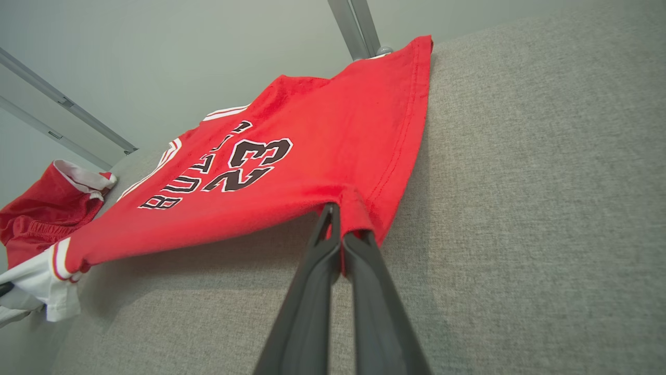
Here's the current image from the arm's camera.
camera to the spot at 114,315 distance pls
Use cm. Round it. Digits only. 25
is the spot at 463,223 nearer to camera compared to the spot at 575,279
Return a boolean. false
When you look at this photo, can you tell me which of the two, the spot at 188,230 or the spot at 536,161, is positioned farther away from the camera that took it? spot at 188,230
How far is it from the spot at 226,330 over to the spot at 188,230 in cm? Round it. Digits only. 8
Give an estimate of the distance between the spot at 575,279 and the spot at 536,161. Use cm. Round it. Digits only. 7
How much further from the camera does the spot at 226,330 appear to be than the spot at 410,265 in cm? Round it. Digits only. 3
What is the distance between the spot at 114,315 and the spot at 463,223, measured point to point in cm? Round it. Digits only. 33
